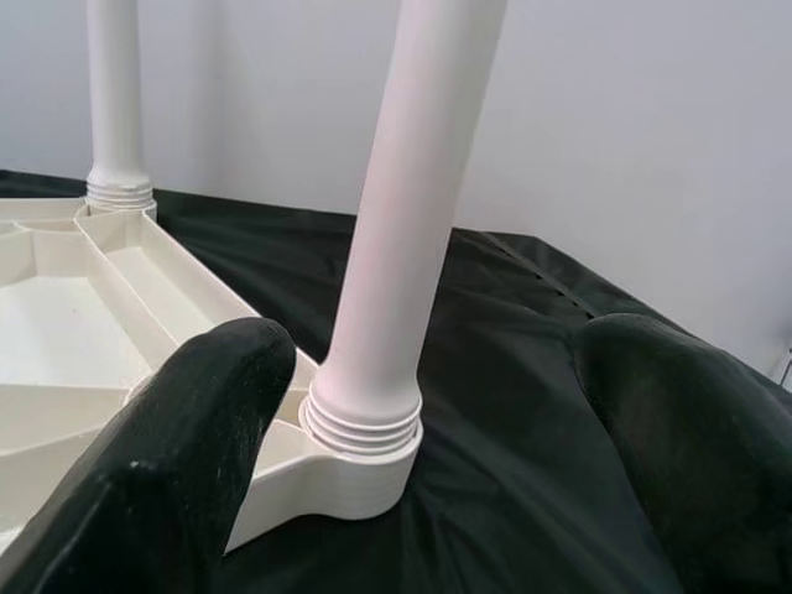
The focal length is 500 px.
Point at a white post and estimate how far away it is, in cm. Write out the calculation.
Position in the image: (364, 401)
Endpoints: (360, 210), (449, 232)
Span in pixels = √((449 - 360)² + (232 - 210)²) = 92 px
Physical span ≈ 3.5 cm
Depth = focal length · physical span / span in pixels = 500 · 3.5 / 92 = 19.0 cm
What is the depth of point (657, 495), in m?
0.075
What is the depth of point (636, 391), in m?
0.080
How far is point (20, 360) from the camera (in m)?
0.270
